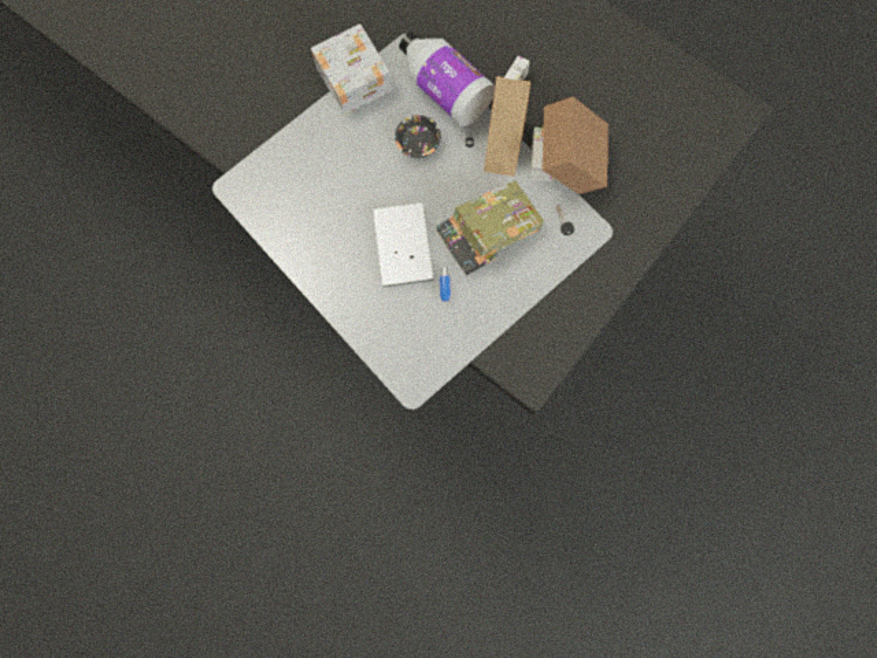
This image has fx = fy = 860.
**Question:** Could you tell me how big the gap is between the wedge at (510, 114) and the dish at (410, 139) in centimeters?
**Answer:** 6 cm

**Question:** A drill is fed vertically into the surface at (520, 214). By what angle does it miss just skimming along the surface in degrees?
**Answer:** 75 degrees

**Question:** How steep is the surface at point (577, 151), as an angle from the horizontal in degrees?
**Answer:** 48 degrees

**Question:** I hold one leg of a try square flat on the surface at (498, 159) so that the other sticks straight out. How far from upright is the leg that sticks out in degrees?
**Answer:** 50 degrees

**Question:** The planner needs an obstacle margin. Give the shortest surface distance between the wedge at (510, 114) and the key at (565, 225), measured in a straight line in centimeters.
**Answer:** 7 cm

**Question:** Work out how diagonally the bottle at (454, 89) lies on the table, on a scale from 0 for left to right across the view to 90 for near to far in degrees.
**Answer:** 47 degrees

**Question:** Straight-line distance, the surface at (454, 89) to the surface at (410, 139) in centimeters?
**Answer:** 9 cm

